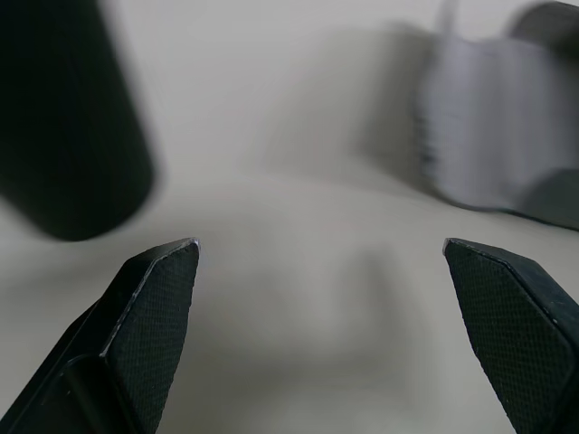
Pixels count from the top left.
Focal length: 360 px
The spot at pixel (193, 271) has a depth from the camera of 0.096 metres.
Relative to the camera, the spot at pixel (379, 259) sits at a depth of 0.131 metres.
Measured from the camera, the spot at pixel (477, 170) is 0.153 metres away.
The 3D distance between the spot at pixel (193, 271) and the spot at pixel (153, 266) comes to 0.025 metres.
From the camera's viewpoint, the closer of the spot at pixel (153, 266) and the spot at pixel (525, 99) is the spot at pixel (153, 266).
The distance separating the spot at pixel (525, 99) and the spot at pixel (379, 259) is roughly 0.137 metres.
